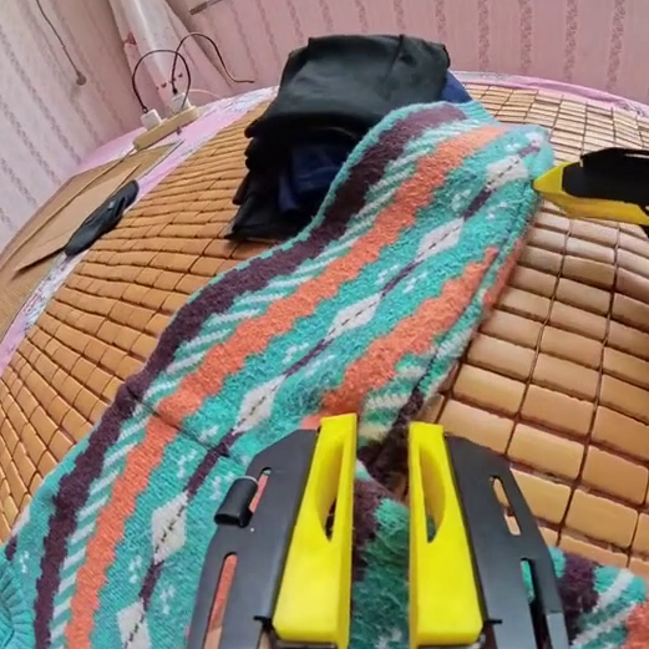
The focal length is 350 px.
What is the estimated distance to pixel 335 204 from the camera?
266 mm

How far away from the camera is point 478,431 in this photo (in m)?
0.15

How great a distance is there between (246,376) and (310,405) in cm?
5.0

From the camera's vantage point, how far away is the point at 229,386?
0.20 meters

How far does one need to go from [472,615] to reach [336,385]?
12.4cm

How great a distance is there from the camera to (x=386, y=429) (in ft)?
0.49

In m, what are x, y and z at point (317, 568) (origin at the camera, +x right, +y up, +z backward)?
(-0.003, -0.051, -0.063)

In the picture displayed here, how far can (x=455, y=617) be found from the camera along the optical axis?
0.155ft

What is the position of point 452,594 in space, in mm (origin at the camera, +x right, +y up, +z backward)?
(24, -53, -52)

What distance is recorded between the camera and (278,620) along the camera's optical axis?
0.05 meters

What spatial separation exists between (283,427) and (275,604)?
0.12m

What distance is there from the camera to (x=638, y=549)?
8.4 centimetres

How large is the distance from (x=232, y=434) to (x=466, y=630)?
0.15m

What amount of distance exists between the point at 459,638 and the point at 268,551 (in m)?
0.04

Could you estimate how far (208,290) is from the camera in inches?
9.65

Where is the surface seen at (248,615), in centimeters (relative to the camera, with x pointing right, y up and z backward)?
(-1.8, -5.5, -5.2)

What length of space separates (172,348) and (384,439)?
15.9 cm

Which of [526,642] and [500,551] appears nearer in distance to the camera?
[526,642]

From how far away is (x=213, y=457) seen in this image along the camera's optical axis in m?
0.17
